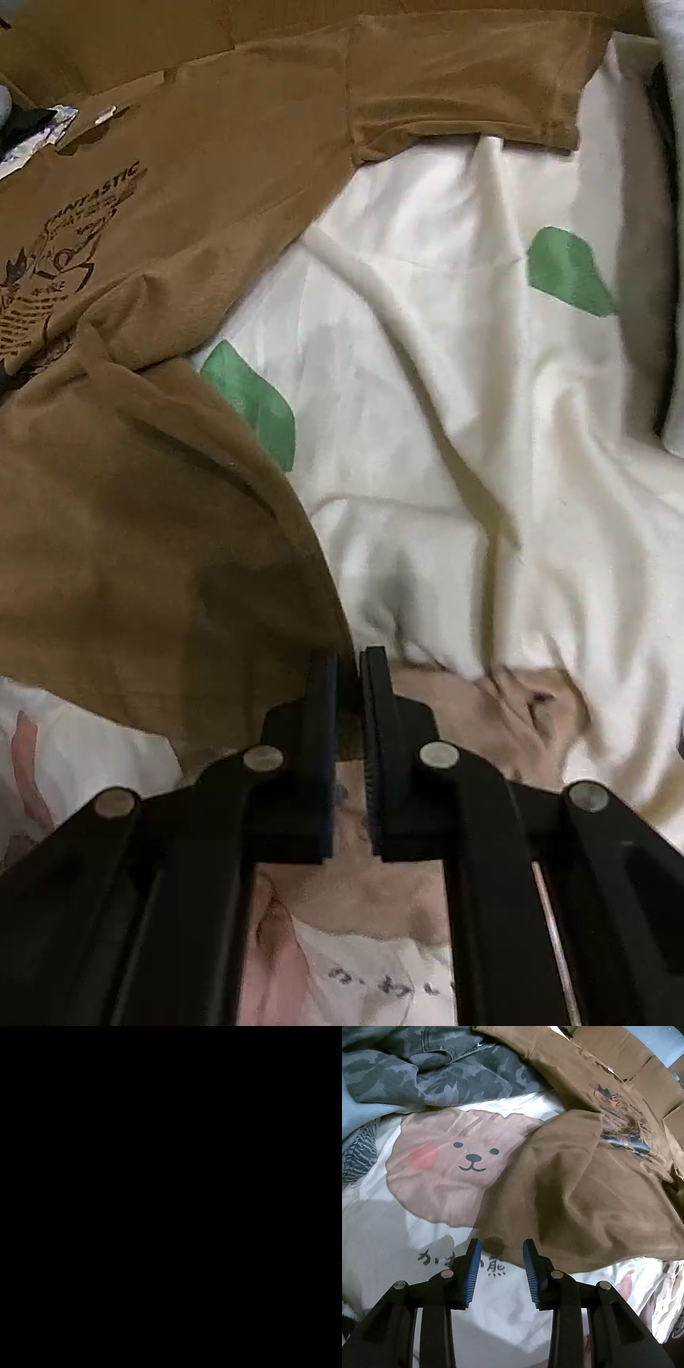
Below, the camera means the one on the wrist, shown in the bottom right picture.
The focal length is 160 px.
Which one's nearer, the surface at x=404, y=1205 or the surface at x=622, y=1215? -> The surface at x=404, y=1205
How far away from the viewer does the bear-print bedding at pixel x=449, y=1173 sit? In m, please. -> Approx. 0.170 meters
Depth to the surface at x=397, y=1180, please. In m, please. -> Approx. 0.151 meters
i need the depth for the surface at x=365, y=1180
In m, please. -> Approx. 0.136 meters
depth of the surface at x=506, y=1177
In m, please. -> Approx. 0.176 meters
